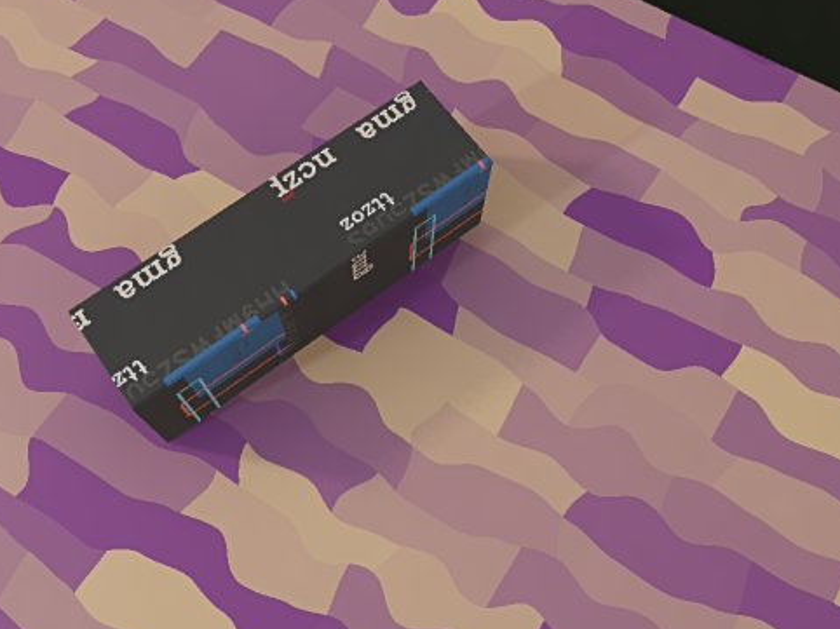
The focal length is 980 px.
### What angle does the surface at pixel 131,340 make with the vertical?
~90 degrees

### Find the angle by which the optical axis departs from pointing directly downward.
~18 degrees

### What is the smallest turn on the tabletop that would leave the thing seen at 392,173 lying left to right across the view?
~38 degrees

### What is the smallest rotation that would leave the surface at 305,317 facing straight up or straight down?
~90 degrees

